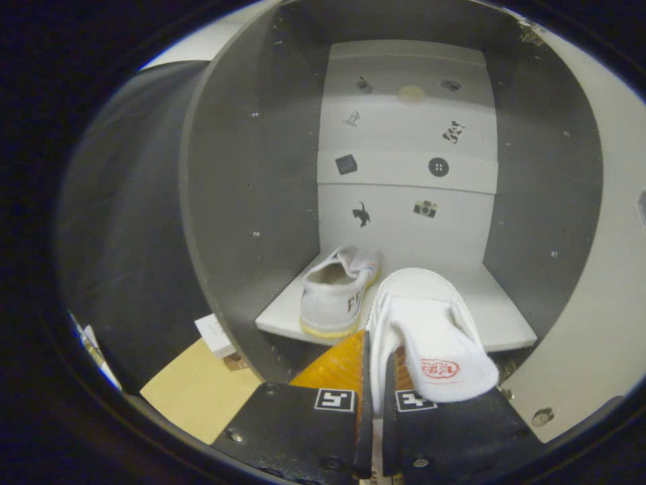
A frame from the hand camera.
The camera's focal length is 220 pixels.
Looking through the camera, pixel <437, 104> is about 27.9 centimeters away.
From where the picture was taken, pixel <216, 233> is about 20.1 centimeters away.
The range from the camera to pixel <362, 223> is 40.0 centimeters.
